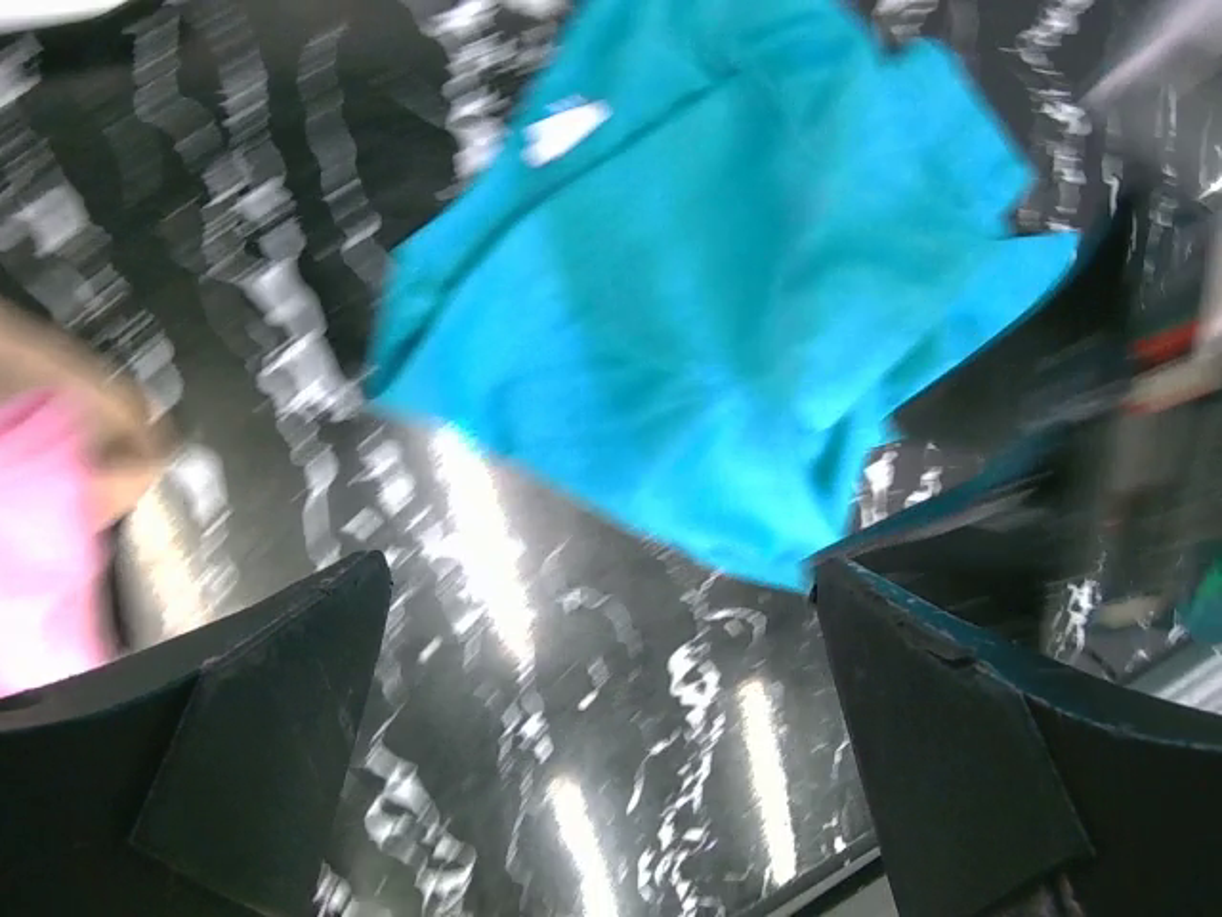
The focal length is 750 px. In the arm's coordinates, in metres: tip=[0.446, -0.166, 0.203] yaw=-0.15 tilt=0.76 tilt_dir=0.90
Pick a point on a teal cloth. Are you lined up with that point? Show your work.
Teal cloth: at (680, 316)
Going straight down, the gripper lands at: (419, 419)
Gap right in the picture ≈ 0.111 m
Gap up in the picture ≈ 0.043 m
Picture right, in the arm's axes = (cos(yaw), sin(yaw)) = (cos(-0.15), sin(-0.15)) = (0.989, -0.149)
Picture up, in the arm's axes = (-sin(yaw), cos(yaw)) = (0.149, 0.989)
Move = gap right * picture right + gap up * picture up = 0.111 * (0.989, -0.149) + 0.043 * (0.149, 0.989) = (0.116, 0.026) m
Target = tip + move = (0.446, -0.166) + (0.116, 0.026) = (0.562, -0.140) m
Length of the move = sqrt(0.116^2 + 0.026^2) = 0.119 m
Lined up (within 0.02 m)? 0.119 >= 0.02, so no
